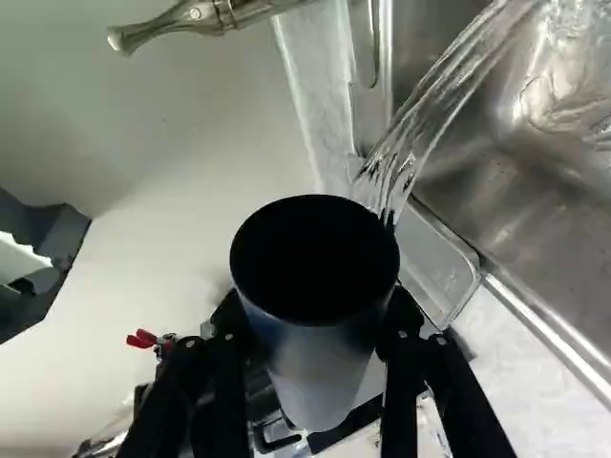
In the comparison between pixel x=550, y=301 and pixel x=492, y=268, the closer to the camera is pixel x=550, y=301.
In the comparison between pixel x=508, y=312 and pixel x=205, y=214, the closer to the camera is pixel x=508, y=312.
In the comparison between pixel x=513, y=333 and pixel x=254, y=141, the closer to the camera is pixel x=513, y=333.
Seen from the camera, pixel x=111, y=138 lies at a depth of 0.350m.
